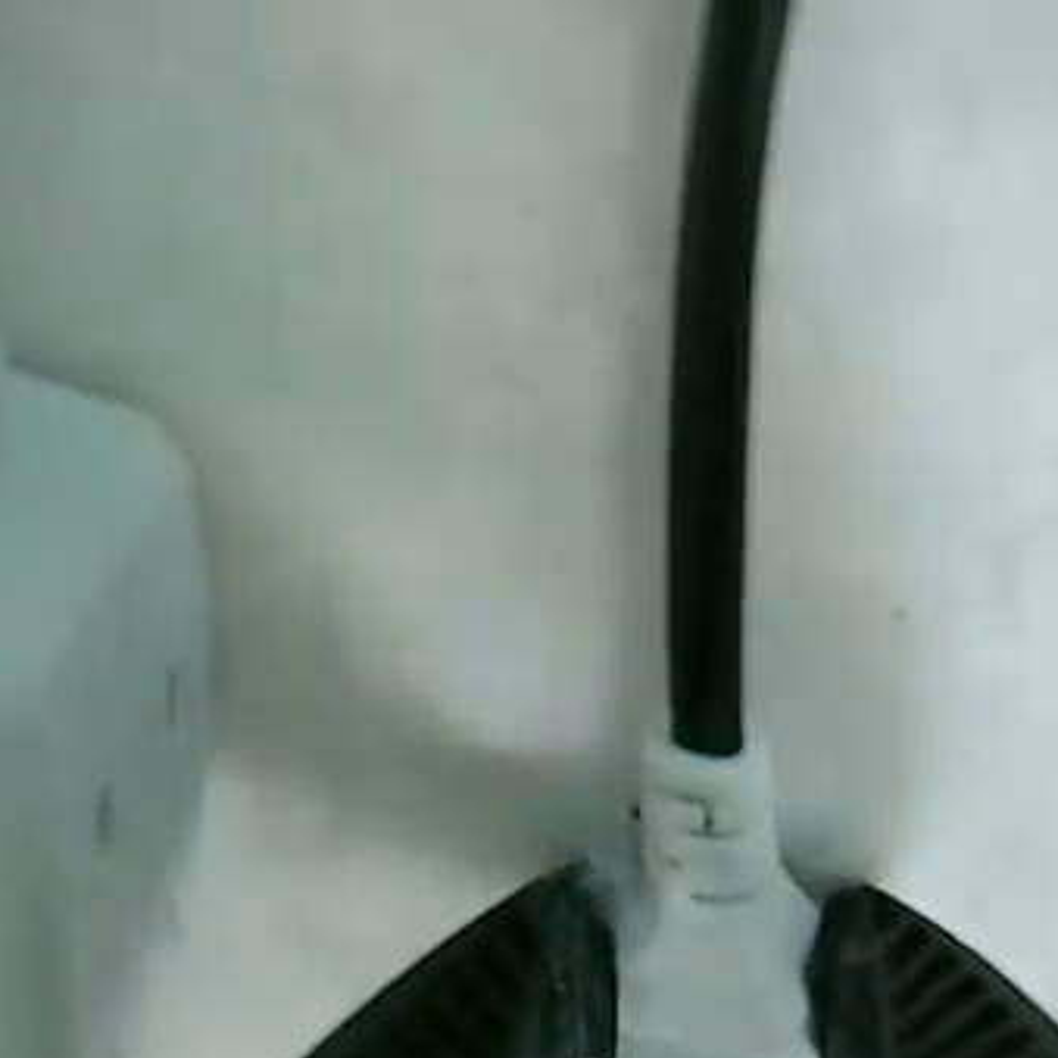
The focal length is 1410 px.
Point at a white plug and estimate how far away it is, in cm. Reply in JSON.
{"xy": [716, 1012], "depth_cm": 12.5}
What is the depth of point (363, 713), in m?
0.11
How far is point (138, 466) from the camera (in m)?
0.09
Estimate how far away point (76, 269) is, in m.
0.09
